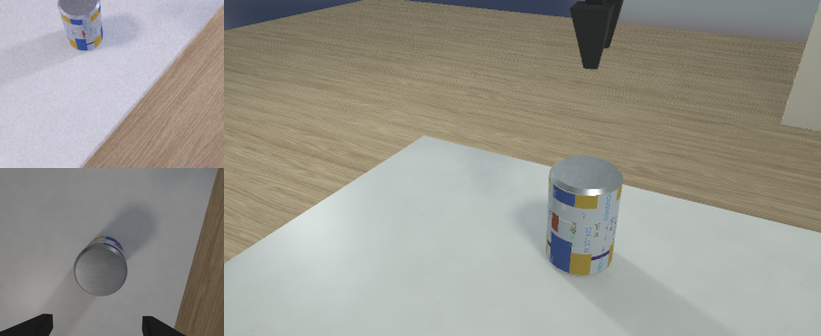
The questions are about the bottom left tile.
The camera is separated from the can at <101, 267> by 23.6 cm.
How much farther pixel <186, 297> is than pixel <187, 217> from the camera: 79.7 cm.
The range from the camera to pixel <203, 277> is 109.8 cm.
